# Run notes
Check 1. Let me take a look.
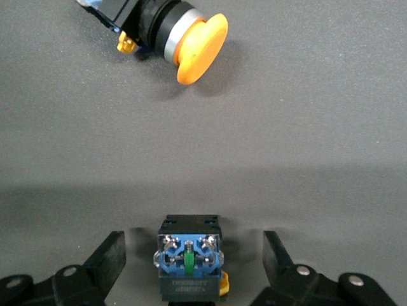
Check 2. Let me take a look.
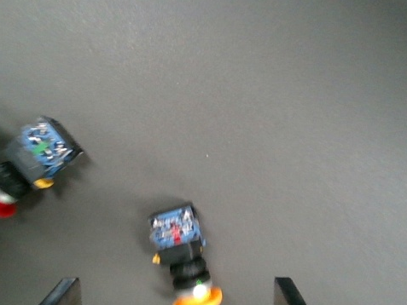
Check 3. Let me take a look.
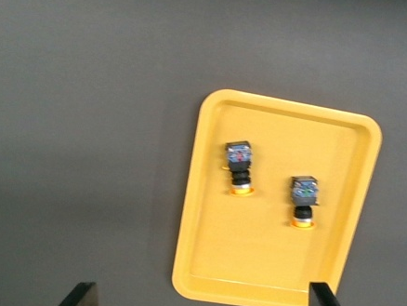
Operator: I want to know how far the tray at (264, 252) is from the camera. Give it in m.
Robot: 0.579 meters.
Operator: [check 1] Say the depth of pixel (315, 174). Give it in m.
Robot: 0.153 meters.
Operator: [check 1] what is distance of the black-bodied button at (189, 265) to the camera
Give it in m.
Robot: 0.128 meters.
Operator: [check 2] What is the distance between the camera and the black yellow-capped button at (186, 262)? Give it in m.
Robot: 0.235 meters.
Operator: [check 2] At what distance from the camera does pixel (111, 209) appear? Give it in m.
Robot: 0.260 meters.
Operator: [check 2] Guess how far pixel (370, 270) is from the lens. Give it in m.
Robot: 0.265 meters.
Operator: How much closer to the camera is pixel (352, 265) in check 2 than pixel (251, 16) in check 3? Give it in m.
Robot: 0.240 meters.
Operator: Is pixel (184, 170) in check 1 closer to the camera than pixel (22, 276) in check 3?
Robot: Yes.
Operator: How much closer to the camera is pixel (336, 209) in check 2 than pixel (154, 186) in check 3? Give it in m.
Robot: 0.293 meters.
